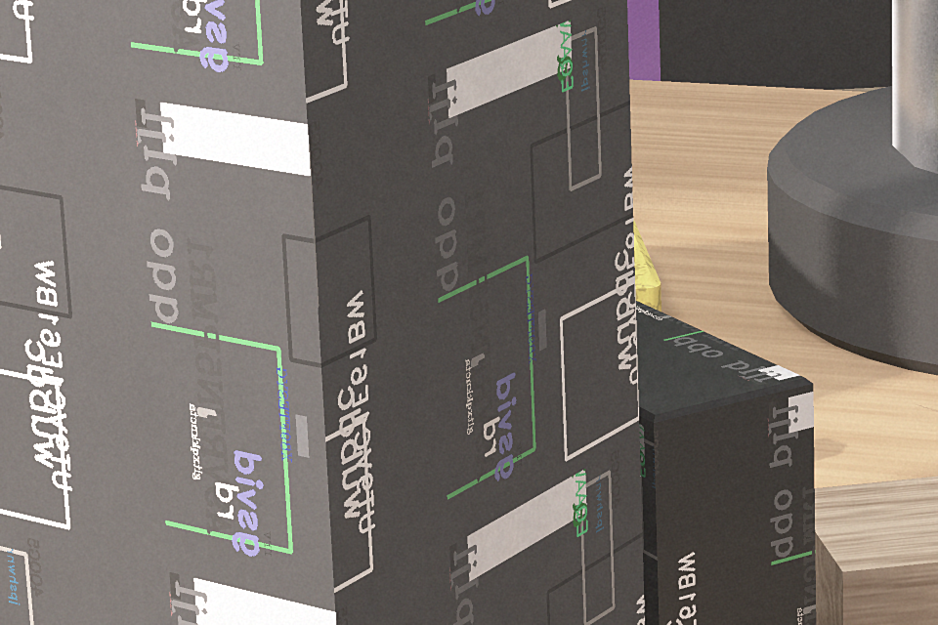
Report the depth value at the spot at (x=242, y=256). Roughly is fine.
The spot at (x=242, y=256) sits 426 mm from the camera.
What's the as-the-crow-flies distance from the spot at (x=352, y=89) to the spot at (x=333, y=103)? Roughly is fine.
The straight-line distance between the spot at (x=352, y=89) and the spot at (x=333, y=103) is 4 mm.
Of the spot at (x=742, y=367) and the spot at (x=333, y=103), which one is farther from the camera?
From the camera's viewpoint, the farther of the spot at (x=333, y=103) and the spot at (x=742, y=367) is the spot at (x=742, y=367).
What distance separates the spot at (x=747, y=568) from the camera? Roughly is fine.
The spot at (x=747, y=568) sits 505 mm from the camera.
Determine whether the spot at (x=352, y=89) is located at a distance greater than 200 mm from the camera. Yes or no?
Yes.
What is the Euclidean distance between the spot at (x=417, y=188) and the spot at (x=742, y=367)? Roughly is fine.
Taking depth into account, the spot at (x=417, y=188) and the spot at (x=742, y=367) are 89 mm apart.
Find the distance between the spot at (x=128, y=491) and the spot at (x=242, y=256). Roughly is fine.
Measured point to point, the spot at (x=128, y=491) and the spot at (x=242, y=256) are 39 mm apart.
